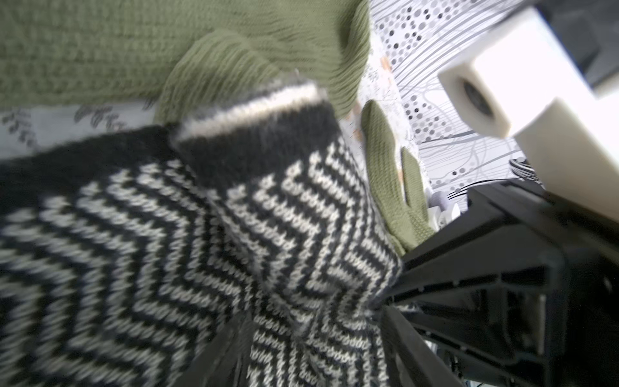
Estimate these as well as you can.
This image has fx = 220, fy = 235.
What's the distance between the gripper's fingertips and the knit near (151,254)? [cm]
7.0 centimeters

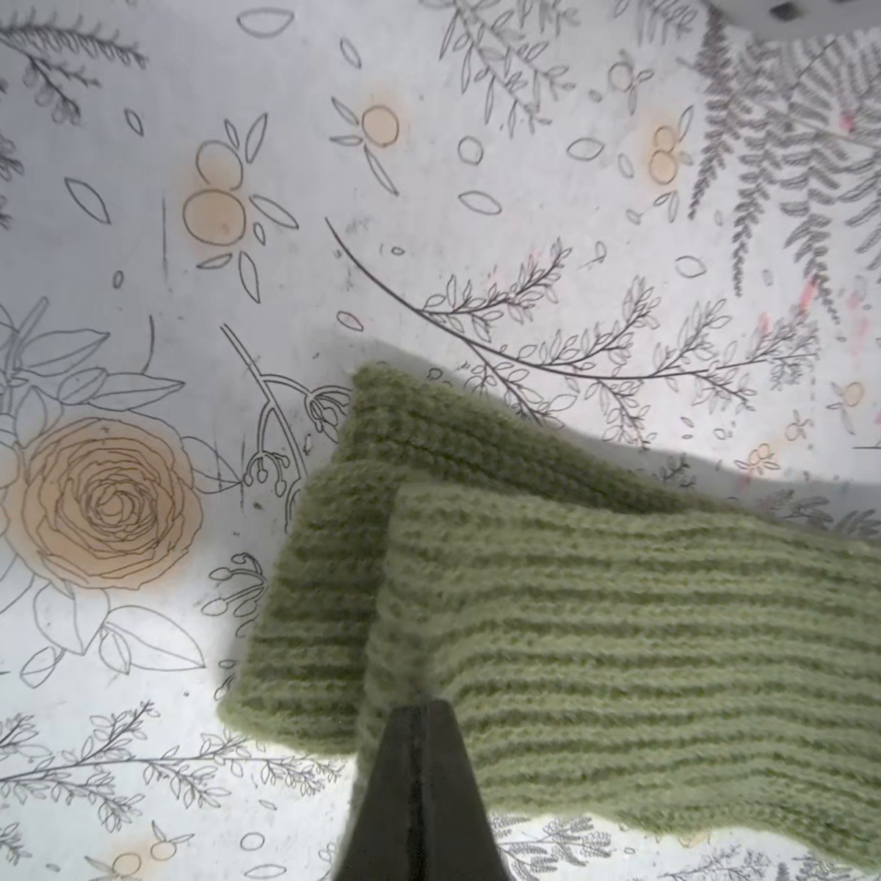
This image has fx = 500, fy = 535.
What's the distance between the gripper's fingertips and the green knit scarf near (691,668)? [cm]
9.2 centimeters

